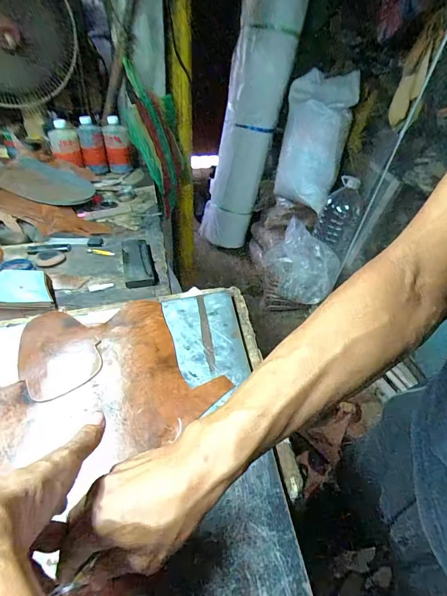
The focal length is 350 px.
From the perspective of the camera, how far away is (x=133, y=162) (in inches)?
42.59

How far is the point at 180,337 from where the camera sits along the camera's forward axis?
1.610 feet

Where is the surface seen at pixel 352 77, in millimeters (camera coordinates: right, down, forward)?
(662, -1134, 1815)

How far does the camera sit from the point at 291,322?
1.883m

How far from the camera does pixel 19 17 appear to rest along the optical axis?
92.8 centimetres

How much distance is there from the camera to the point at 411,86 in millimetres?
1355

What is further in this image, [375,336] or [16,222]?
[16,222]

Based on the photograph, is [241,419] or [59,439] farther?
[59,439]

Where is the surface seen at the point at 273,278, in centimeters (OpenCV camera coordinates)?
(25.1, -9.8, 178.2)

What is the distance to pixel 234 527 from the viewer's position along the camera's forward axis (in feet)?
1.063

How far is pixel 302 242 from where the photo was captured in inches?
68.65

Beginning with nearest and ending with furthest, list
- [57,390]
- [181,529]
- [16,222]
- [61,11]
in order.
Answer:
[181,529], [57,390], [16,222], [61,11]

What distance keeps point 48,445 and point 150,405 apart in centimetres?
11.4

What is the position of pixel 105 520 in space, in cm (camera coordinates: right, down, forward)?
(-8.0, 15.1, 24.0)

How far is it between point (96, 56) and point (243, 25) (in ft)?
2.395

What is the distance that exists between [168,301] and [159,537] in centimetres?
34.4

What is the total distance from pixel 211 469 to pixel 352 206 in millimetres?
1661

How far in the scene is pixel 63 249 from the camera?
710 mm

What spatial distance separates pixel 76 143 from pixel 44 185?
0.597 feet

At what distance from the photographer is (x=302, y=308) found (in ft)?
6.171

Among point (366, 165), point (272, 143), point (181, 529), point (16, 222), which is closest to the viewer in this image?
point (181, 529)

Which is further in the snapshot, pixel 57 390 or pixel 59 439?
pixel 57 390

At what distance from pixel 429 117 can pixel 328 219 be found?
21.65 inches
